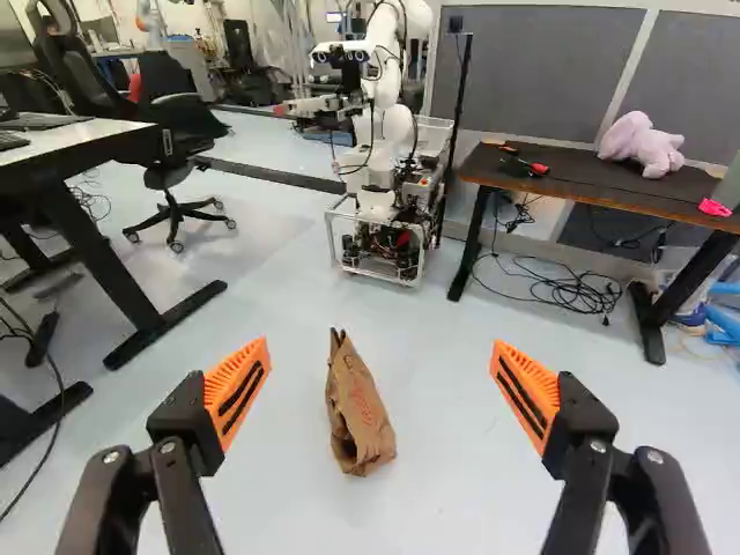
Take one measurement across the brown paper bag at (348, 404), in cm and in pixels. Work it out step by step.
Real span ≈ 34.6 cm
Edges: (329, 356), (374, 468)
Span in pixels = √((374 - 329)² + (468 - 356)²) = 121 px
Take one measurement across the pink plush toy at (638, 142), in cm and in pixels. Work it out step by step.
Real span ≈ 29.5 cm
Edges: (608, 130), (684, 161)
Span in pixels = √((684 - 608)² + (161 - 130)²) = 82 px
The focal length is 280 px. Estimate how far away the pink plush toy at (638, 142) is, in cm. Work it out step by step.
Distance from the camera = focal length × real span / span in pixels = 280 × 29.5 / 82 = 100.7 cm
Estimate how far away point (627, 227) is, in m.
1.394
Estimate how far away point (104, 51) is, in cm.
328.3
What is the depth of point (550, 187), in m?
0.964
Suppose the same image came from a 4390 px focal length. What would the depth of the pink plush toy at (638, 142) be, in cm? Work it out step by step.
Distance from the camera = focal length × real span / span in pixels = 4390 × 29.5 / 82 = 1579.3 cm
